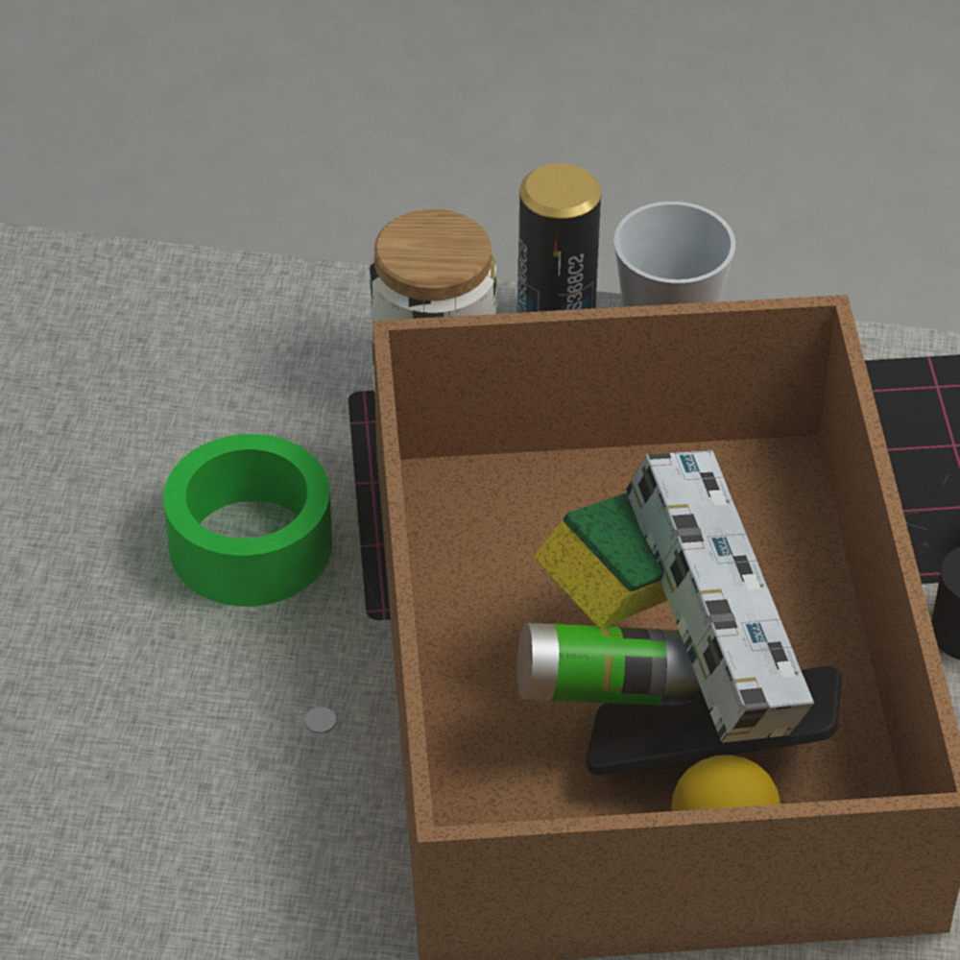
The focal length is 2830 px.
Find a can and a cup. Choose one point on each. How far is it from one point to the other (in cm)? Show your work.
Can: pixel (558, 239), depth ~ 183.1 cm
Cup: pixel (673, 254), depth ~ 191.8 cm
Gap in the image plane ~ 8.1 cm
Depth gap = 191.8 - 183.1 = 8.7 cm
Straight-line distance = sqrt(gap in the image plane**2 + depth gap**2) = sqrt(8.1**2 + 8.7**2) = 11.9 cm
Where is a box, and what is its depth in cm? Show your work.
Pixel: (719, 597)
Edges: (665, 453), (773, 736)
Span in pixels = sqrt((773 - 665)**2 + (736 - 453)**2) = 303 px
Real span ~ 18.0 cm
Distance = focal length * real span / span in pixels = 2830 * 18.0 / 303 = 168.1 cm
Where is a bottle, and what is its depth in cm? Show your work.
Pixel: (605, 665)
Edges: (517, 661), (693, 668)
Span in pixels = sqrt((693 - 517)**2 + (668 - 661)**2) = 176 px
Real span ~ 10.1 cm
Distance = focal length * real span / span in pixels = 2830 * 10.1 / 176 = 162.4 cm
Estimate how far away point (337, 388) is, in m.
1.894
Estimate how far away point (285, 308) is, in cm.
194.7
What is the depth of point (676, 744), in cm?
162.9
